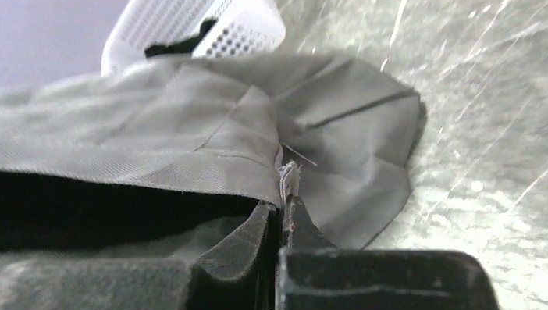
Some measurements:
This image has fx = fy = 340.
> Quick one: the surface at 297,239 or the surface at 1,55, which is farther out from the camera? Answer in JSON.
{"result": "surface at 1,55"}
> What's farther from the viewpoint: the surface at 212,38 or the surface at 352,87? Answer in JSON.
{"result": "surface at 212,38"}
> The surface at 406,188: more than 0.5 metres from the lens or not? Answer in JSON.
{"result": false}
> camera to the surface at 494,258 distance pls
(in m) Roughly is fine. Answer in JSON.
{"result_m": 0.23}
> How far does the surface at 271,78 lie from the point of view of this shot (m)? Roughly is fine. Answer in JSON.
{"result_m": 0.30}
> How far does the surface at 1,55 sit from the surface at 406,188 (m)? Roughly is fine. Answer in JSON.
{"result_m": 0.64}
> How far are the surface at 212,38 and the surface at 297,239 from each other (m)? Roughly is fine. Answer in JSON.
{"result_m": 0.32}
